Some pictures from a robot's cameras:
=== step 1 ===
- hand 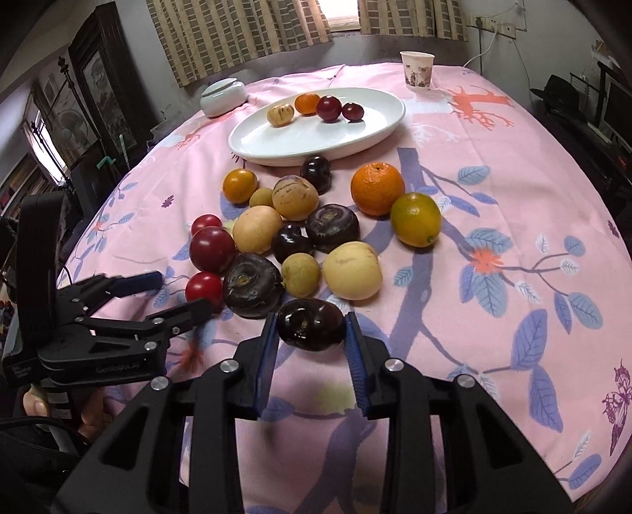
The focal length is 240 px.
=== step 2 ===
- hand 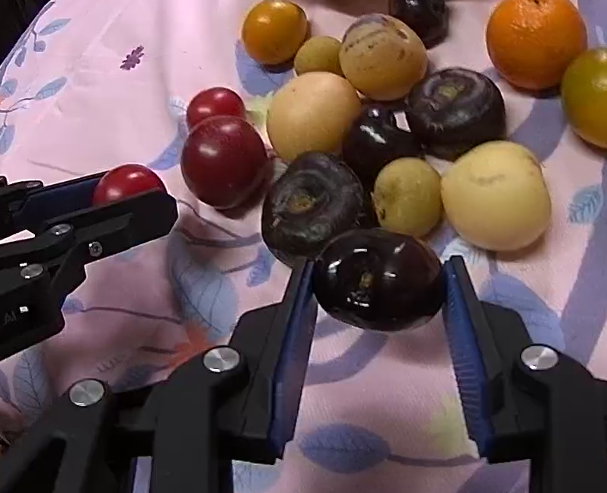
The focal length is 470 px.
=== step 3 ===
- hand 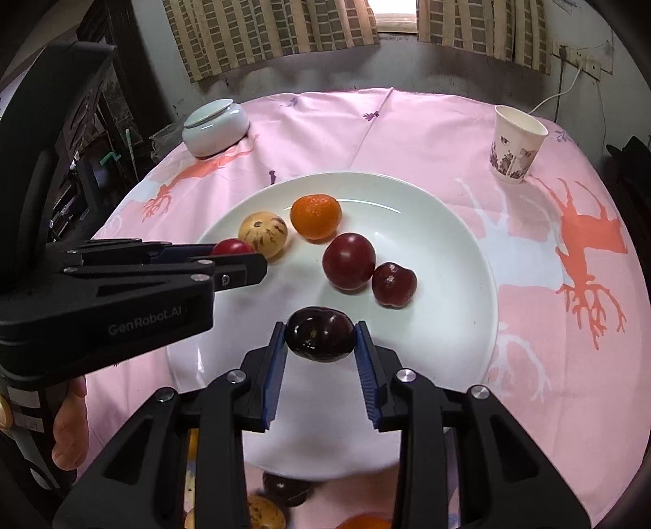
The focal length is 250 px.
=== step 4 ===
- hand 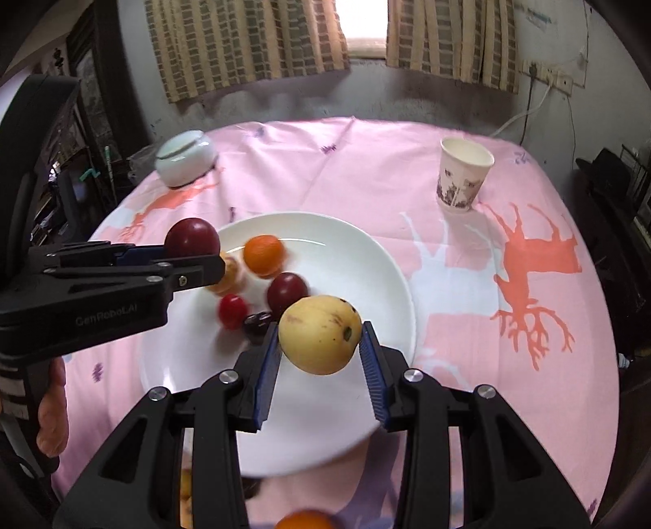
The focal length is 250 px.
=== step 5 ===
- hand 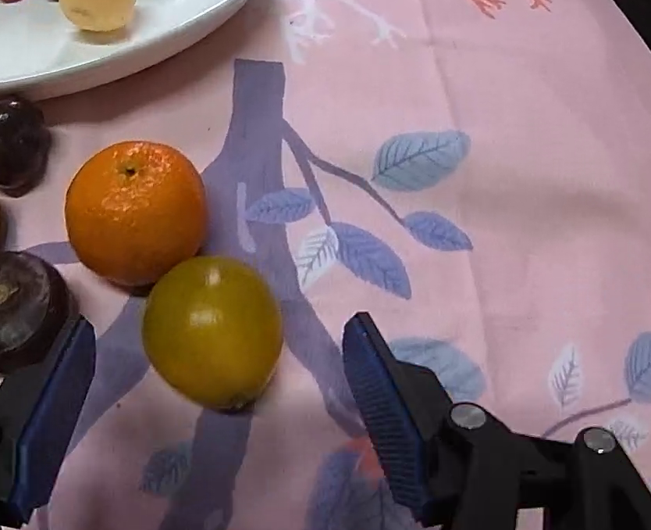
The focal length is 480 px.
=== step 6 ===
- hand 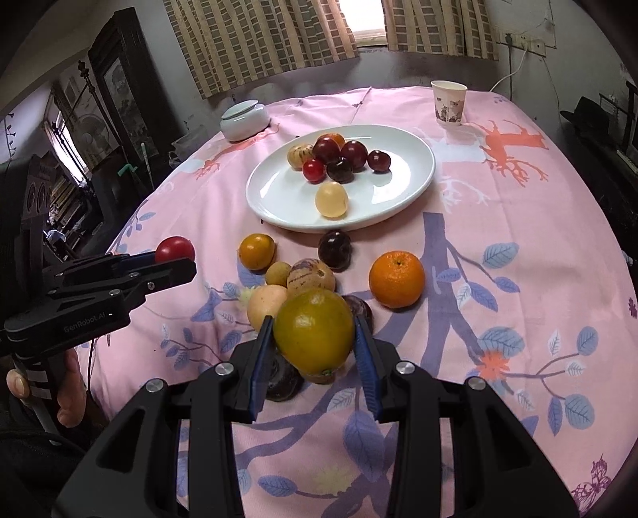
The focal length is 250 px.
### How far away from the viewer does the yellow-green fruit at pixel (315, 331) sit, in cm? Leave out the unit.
9.9

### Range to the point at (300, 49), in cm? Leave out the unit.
74.4

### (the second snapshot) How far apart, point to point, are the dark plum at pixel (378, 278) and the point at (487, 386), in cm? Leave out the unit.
4.0

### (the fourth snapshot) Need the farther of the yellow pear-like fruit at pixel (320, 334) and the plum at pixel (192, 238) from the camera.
plum

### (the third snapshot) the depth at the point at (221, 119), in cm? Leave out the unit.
37.3

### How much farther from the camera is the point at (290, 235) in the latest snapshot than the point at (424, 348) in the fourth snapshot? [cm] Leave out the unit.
8.6

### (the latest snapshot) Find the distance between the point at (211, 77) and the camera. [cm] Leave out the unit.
100.3

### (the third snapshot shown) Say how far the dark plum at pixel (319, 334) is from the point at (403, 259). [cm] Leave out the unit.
12.2

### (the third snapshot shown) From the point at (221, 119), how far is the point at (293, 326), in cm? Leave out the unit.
43.0

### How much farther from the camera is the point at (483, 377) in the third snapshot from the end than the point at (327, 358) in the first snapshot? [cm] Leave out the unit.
2.5

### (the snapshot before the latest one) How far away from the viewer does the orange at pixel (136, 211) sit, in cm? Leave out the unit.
12.6

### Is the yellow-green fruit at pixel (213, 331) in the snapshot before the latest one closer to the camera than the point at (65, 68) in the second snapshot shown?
Yep.

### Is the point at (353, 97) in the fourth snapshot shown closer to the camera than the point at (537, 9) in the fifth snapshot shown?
Nope.

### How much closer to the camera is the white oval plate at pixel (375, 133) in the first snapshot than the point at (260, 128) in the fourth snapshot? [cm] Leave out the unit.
31.9

